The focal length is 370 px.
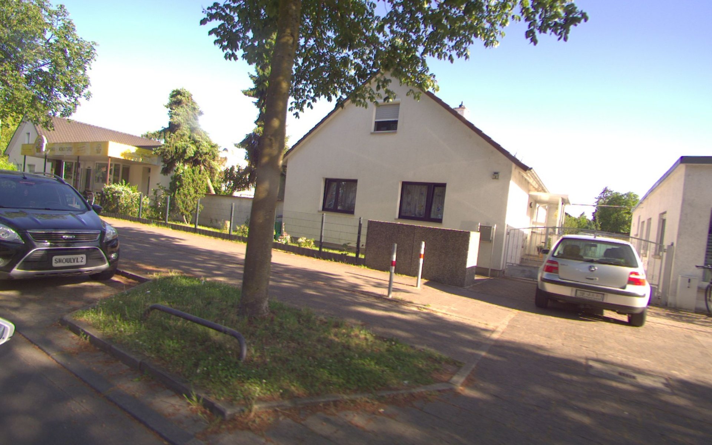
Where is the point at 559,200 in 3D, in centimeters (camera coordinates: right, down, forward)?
(802, -121, 1450)

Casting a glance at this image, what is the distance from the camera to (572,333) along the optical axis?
552 cm

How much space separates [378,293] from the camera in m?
6.88

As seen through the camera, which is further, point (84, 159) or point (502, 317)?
point (84, 159)

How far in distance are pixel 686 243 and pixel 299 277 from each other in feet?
29.6

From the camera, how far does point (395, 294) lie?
6.92m

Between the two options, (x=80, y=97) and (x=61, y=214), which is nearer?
(x=61, y=214)

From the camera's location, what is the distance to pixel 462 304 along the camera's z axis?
6.69 meters

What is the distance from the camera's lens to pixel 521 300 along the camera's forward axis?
7667 millimetres

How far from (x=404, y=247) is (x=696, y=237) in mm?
6717

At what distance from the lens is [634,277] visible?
6008 mm

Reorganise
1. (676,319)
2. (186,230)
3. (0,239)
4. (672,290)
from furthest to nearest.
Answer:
(186,230) → (672,290) → (676,319) → (0,239)

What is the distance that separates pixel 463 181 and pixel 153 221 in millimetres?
13993

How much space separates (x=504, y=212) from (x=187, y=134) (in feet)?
49.5

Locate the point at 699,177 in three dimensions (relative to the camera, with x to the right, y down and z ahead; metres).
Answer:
(7.93, -1.22, 8.48)

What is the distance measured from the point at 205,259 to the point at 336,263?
3370 mm

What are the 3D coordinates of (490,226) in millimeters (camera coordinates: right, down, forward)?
(3927, -182, 10819)

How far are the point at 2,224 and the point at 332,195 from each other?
409 inches

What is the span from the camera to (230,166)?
2387 cm

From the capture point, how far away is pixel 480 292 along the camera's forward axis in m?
8.13

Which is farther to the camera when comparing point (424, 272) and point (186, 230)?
point (186, 230)

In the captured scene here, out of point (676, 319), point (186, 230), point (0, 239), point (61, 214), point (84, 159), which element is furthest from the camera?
point (84, 159)

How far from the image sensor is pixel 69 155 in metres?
20.2
